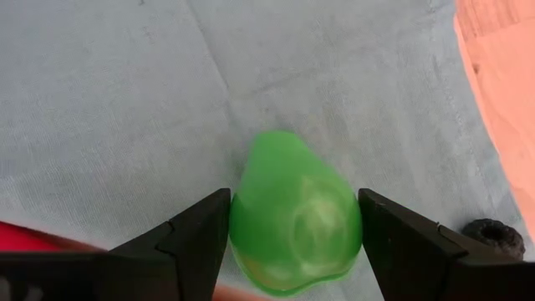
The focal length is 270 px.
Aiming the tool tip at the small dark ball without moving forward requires 9.6cm right and 2.4cm down.
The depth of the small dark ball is 13.0cm.
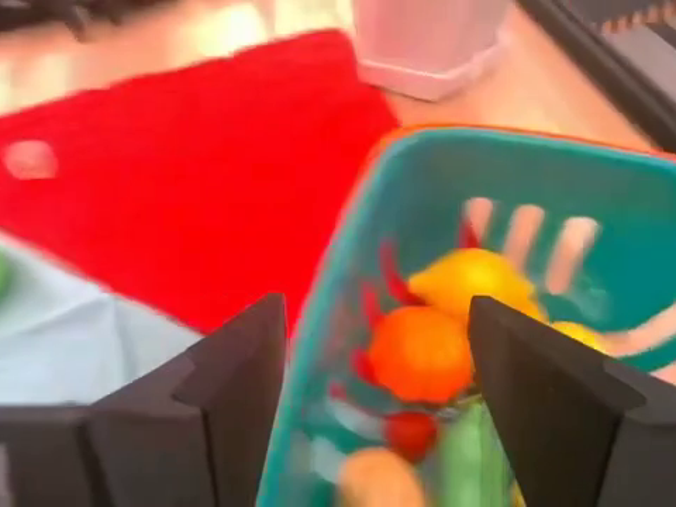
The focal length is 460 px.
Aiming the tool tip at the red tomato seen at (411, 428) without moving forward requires 2.8cm right and 11.0cm down.
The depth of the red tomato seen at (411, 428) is 23.1cm.
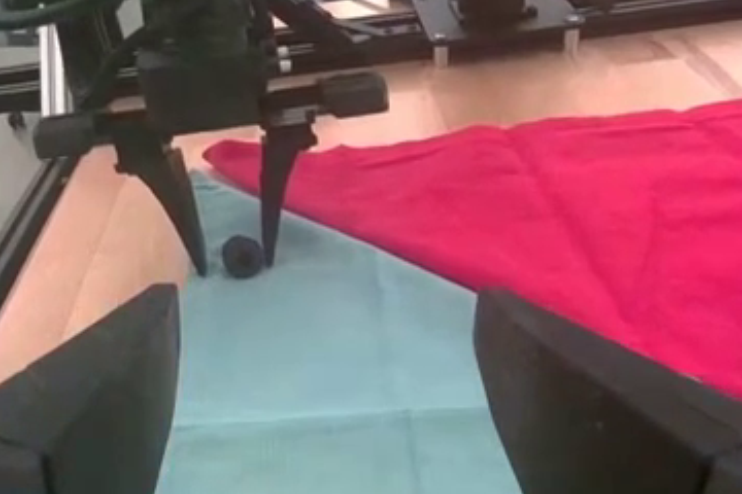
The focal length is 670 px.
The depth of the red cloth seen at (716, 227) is 34.3cm.
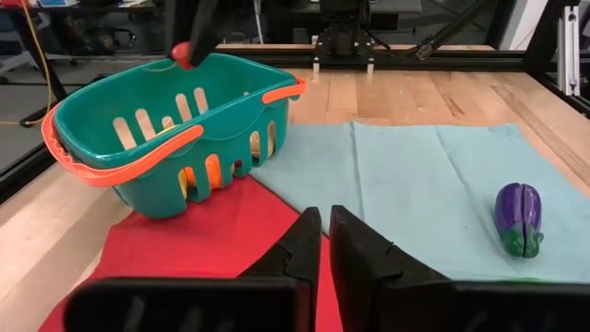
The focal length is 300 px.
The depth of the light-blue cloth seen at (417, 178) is 32.2cm.
